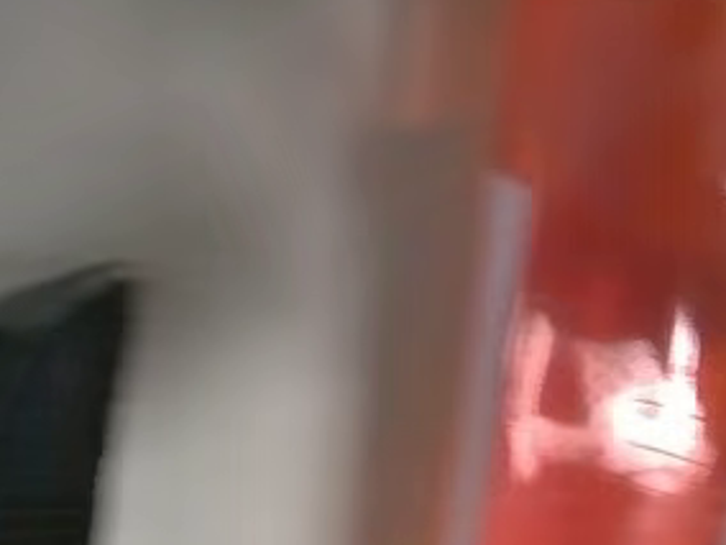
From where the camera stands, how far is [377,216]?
10.6 centimetres

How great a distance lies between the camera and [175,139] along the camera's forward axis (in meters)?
0.102

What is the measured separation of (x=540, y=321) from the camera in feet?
0.295

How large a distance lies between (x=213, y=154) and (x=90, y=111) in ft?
0.042

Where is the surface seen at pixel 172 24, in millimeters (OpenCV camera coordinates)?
(-18, -24, 97)

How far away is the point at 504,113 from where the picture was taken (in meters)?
0.088

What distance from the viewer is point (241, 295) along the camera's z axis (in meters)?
0.108

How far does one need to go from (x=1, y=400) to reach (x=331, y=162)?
0.146 feet

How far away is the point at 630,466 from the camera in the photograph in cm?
9.2

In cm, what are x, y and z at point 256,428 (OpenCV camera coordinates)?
(-1.1, 1.7, 11.4)

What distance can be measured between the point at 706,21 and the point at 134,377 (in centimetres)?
6.8

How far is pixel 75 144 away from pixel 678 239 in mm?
58

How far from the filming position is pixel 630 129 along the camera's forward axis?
3.20 inches

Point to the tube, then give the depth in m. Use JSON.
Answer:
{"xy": [676, 339], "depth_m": 0.087}

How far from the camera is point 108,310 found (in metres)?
0.097
